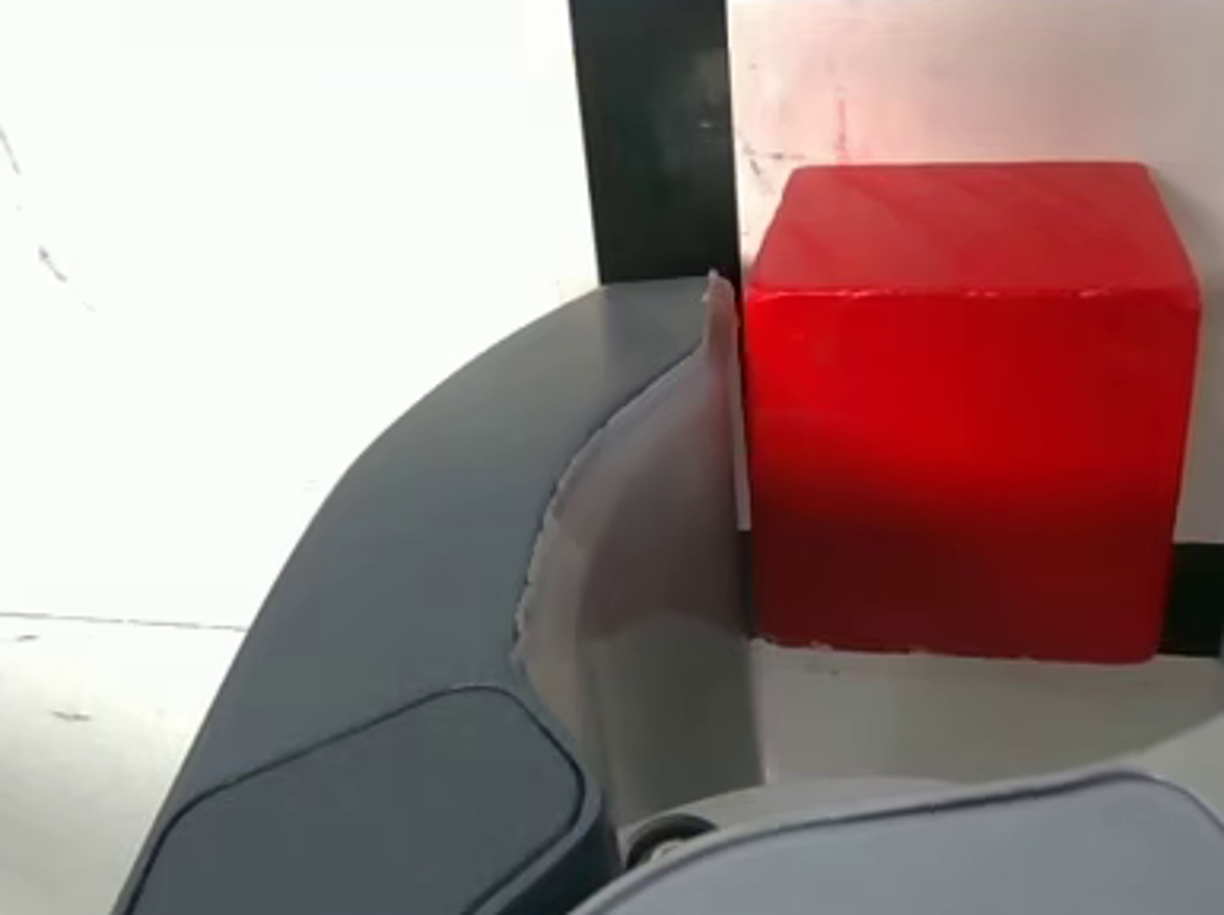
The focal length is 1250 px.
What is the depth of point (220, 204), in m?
0.161
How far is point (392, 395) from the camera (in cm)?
17.0
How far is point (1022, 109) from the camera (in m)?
0.139
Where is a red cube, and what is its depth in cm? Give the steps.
Position in the image: (971, 332)
Edge pixels: (748, 413), (1187, 413)
Apparent span = 1187 - 748 = 439 px
Physical span: about 3.8 cm
Distance = focal length * physical span / apparent span = 1250 * 3.8 / 439 = 10.8 cm
